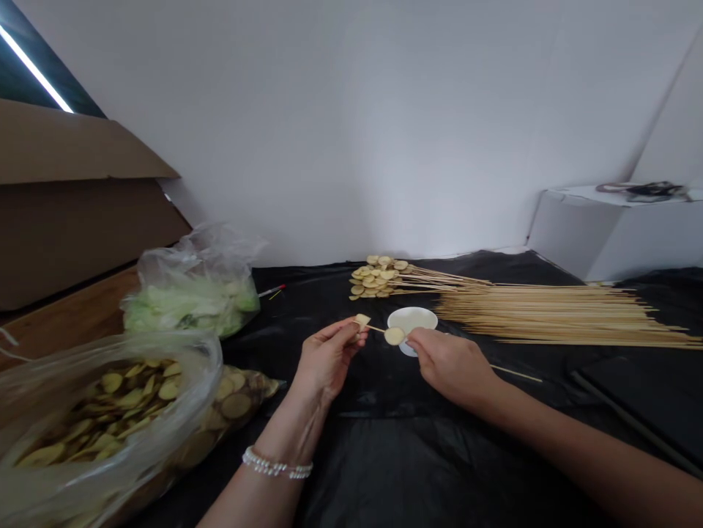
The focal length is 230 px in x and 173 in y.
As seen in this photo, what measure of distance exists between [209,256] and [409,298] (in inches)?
16.05

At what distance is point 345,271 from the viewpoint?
71.6 centimetres

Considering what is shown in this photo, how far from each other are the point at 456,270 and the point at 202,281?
0.56 m

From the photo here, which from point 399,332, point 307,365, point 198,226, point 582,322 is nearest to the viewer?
point 307,365

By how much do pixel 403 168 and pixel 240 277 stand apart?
22.41 inches

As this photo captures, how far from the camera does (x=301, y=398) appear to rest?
0.24 metres

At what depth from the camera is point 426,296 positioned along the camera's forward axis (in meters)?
0.49

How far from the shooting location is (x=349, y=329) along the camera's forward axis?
309mm

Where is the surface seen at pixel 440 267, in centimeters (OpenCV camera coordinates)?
(24.6, 1.3, 60.4)

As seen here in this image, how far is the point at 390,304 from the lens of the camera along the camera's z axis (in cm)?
49.2

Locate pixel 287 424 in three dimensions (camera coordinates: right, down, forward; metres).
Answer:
(-0.061, 0.206, 0.227)

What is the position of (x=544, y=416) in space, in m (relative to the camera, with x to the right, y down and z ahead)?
(0.179, 0.187, 0.187)

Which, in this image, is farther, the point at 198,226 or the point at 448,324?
the point at 198,226

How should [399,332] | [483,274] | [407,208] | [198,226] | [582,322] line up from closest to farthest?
[399,332] < [582,322] < [198,226] < [483,274] < [407,208]

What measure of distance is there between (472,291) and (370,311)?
8.87 inches

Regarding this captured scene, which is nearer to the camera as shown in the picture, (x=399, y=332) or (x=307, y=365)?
(x=307, y=365)

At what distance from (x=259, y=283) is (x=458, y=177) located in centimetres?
70.0

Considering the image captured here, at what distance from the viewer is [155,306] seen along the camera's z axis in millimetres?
398

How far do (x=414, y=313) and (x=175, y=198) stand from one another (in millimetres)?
674

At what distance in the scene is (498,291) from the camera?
0.45m

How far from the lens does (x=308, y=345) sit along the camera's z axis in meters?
0.29

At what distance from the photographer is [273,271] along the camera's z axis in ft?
2.50

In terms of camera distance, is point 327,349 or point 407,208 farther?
point 407,208
